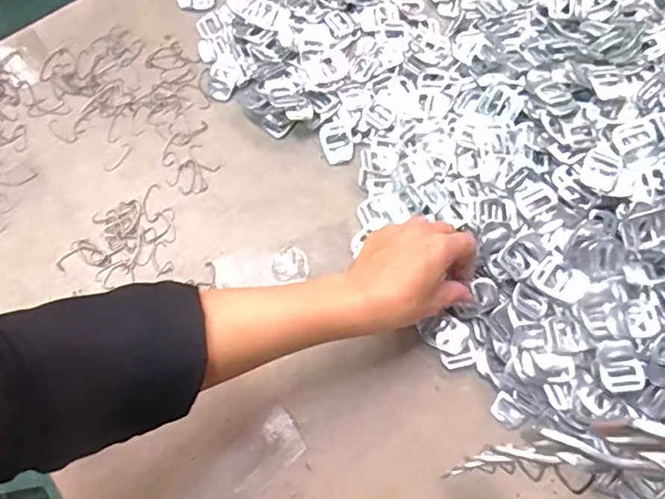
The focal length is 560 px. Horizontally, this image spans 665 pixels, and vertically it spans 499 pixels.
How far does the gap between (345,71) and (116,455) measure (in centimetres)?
40.5

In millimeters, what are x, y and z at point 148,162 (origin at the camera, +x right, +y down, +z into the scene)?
(-178, -84, 544)

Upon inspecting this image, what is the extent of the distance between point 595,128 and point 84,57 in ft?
1.652

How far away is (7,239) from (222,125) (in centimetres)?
22.5

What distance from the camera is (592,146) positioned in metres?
0.458

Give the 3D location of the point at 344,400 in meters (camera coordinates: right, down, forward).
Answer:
(0.009, 0.124, 0.461)

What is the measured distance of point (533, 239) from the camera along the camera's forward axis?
45.3 centimetres

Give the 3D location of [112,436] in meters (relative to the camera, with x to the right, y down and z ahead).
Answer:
(-0.124, 0.106, 0.318)

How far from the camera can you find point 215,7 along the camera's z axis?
614 mm

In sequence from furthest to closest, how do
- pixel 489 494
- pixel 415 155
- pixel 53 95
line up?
1. pixel 53 95
2. pixel 415 155
3. pixel 489 494

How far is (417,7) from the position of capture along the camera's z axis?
2.004 ft

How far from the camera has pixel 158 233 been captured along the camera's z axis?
51.6 cm

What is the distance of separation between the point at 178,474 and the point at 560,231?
0.359m

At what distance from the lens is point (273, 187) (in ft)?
1.758

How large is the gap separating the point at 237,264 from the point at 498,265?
225mm

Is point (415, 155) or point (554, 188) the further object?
point (415, 155)

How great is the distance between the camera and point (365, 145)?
0.543 metres

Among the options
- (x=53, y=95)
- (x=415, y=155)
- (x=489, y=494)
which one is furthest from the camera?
(x=53, y=95)

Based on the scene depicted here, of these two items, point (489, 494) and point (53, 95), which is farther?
point (53, 95)

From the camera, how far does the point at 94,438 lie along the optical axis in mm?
306

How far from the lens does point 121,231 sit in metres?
0.514

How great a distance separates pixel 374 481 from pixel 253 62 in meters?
0.409

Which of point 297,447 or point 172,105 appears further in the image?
point 172,105
